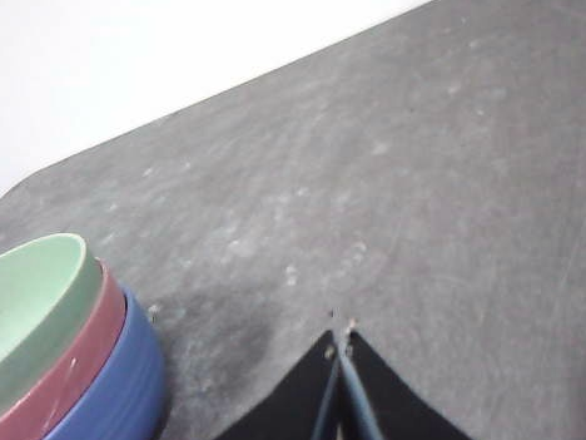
If I want the jaws centered on the blue bowl @ (x=114, y=418) vertically in the wrist view, how far up or down do I go?
[A] down by 0.11 metres
[B] up by 0.11 metres
-> A
Camera distance of the green bowl @ (x=3, y=321)?
[A] 0.35 metres
[B] 1.28 metres
[C] 2.44 metres
[D] 0.67 metres
-> A
After going 0.05 metres forward, am I still short of the blue bowl @ (x=114, y=418)?
[A] Yes
[B] No
-> A
